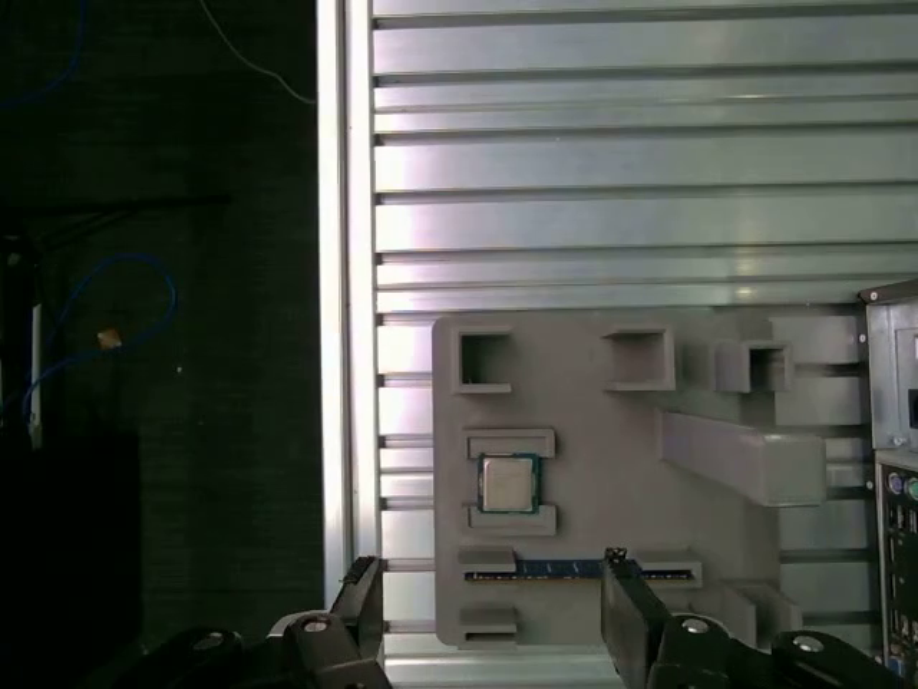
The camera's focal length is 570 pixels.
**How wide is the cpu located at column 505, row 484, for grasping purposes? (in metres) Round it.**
about 0.04 metres

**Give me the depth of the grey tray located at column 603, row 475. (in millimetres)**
about 359 millimetres

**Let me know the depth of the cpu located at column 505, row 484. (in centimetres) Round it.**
about 35 centimetres

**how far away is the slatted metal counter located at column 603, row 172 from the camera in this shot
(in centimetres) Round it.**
about 37 centimetres

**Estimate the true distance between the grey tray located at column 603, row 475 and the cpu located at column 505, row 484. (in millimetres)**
about 64 millimetres

